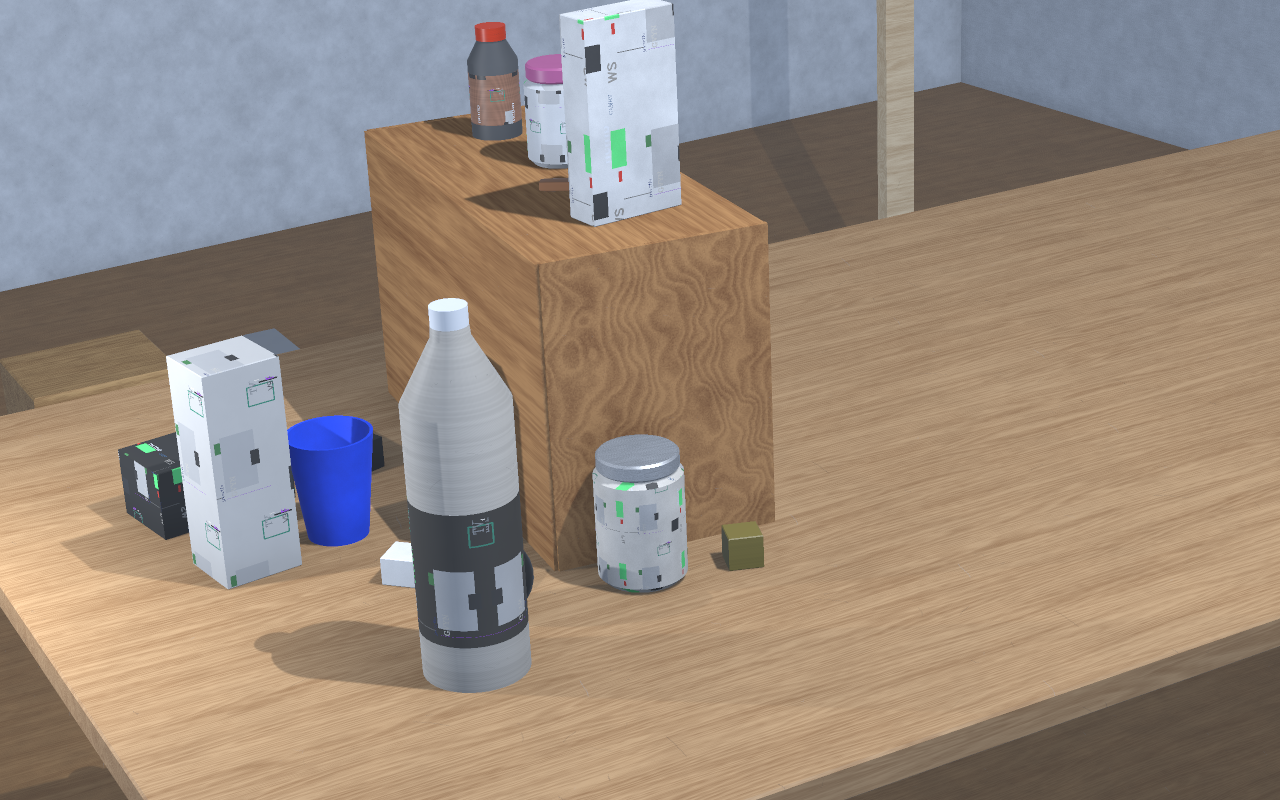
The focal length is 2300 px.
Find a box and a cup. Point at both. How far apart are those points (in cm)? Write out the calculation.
Box: at (620, 110), depth ≈ 197.2 cm
Cup: at (333, 477), depth ≈ 204.7 cm
Gap in the image plane ≈ 40.8 cm
Depth gap = 204.7 - 197.2 = 7.5 cm
Distance = √(gap in the image plane² + depth gap²) = √(40.8² + 7.5²) = 41.5 cm
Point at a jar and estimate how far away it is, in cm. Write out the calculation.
Pixel: (640, 513)
Edges: (636, 435), (645, 592)
Size in pixels = √((645 - 636)² + (592 - 435)²) = 157 px
Physical size ≈ 13.5 cm
Distance = focal length × physical size / size in pixels = 2300 × 13.5 / 157 = 197.8 cm
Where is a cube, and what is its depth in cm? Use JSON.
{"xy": [742, 546], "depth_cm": 199.2}
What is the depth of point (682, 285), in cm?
196.7
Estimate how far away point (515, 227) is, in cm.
200.2
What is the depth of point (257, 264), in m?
5.508
